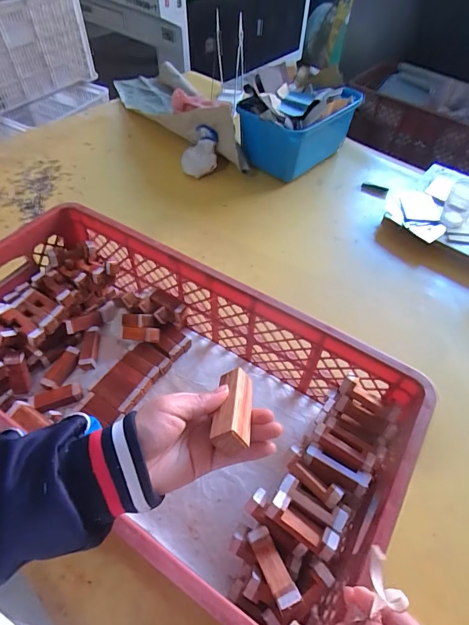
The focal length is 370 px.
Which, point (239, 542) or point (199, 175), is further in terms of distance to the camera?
point (199, 175)

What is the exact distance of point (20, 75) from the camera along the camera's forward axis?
1.28 metres

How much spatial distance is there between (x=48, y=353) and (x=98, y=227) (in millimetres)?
230

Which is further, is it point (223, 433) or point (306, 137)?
point (306, 137)

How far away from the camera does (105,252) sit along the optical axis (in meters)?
0.68

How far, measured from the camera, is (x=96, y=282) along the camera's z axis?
2.166 feet

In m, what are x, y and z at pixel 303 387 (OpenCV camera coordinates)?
(0.112, 0.123, 0.603)

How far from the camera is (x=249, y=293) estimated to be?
523 mm

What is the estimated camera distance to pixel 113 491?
27.6 centimetres

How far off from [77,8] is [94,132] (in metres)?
0.60

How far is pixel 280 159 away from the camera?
3.133 feet

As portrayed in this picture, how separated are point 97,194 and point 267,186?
44.1 cm

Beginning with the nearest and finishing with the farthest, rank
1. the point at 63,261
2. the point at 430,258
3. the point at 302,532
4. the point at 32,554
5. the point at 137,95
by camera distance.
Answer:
the point at 32,554 < the point at 302,532 < the point at 63,261 < the point at 430,258 < the point at 137,95

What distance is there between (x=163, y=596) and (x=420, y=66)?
1.85m

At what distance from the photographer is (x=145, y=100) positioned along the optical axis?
126.1 centimetres

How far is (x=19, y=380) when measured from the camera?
566 millimetres

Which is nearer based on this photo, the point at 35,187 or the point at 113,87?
the point at 35,187

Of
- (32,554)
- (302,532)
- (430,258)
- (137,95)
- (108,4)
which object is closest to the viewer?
(32,554)

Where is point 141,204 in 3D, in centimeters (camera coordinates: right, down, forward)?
(-23.3, -27.1, 92.9)

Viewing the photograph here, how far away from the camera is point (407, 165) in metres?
1.03

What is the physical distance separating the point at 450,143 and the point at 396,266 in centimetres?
74.3

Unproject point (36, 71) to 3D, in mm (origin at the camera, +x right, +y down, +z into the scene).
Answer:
(-695, -848, 1300)

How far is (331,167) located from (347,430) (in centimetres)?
79.5
